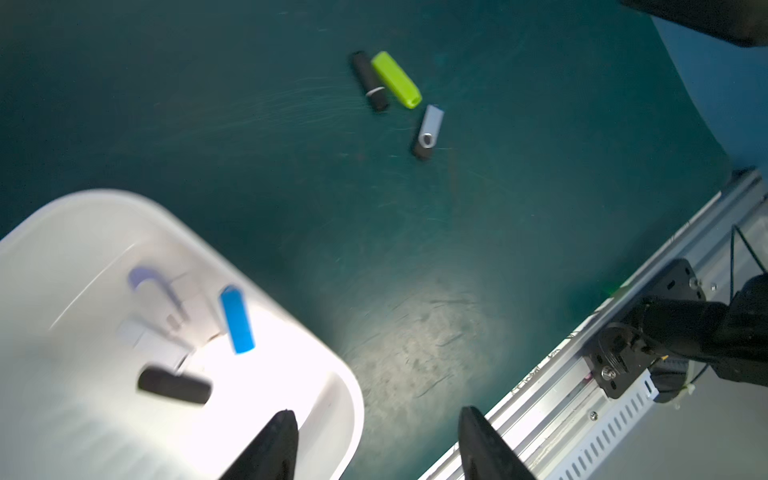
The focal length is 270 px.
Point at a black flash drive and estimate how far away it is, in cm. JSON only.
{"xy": [175, 385], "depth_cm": 21.9}
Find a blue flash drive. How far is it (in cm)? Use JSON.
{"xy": [237, 319], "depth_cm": 22.9}
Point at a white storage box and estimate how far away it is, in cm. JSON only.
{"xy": [63, 233], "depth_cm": 16.7}
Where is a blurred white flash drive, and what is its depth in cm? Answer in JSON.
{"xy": [159, 307], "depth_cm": 22.0}
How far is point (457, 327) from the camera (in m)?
0.285
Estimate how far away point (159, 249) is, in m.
0.222
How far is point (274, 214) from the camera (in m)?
0.247
